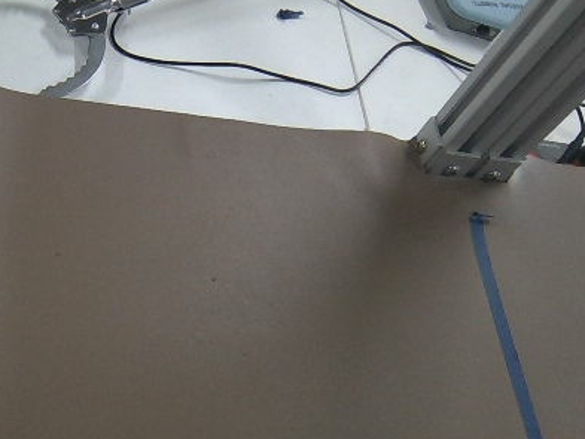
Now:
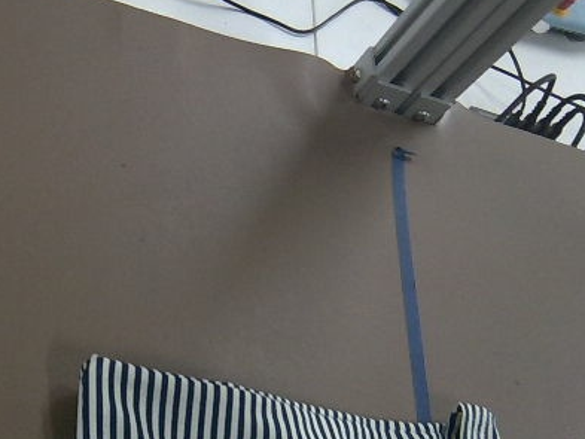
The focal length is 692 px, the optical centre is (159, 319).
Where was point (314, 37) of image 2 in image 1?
[359, 94]
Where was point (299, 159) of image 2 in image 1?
[381, 243]
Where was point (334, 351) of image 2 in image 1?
out of view
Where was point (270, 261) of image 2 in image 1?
[371, 356]
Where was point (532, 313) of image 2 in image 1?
out of view
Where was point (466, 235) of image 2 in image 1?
[559, 293]
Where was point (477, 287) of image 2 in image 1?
[580, 347]
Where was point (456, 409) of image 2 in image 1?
out of view
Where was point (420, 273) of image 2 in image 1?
[521, 341]
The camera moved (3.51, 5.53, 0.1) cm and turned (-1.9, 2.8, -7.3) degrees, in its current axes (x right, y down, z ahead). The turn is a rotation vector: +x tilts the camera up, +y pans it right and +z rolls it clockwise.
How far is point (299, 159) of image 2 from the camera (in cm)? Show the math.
In image 1: (381, 243)
Lens distortion: small
Corrected for the turn = (381, 243) rotated by (1.9, -2.8, 7.3) degrees = (354, 247)
Parallax in y = 247 - 159 = 88 px
Pixels from centre = 247 - 319 = -72 px
Depth = (focal length × move down - pixels from centre × move ahead) / parallax = (692 × 5.53 - (-72) × 0.1) / 88 = (3826.76 - (-7.2)) / 88 = 3833.96 / 88 = 43.6 cm
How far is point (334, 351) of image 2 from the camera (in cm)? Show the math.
In image 1: out of view, so can't triangulate
Depth by eye ≈ 39.1 cm
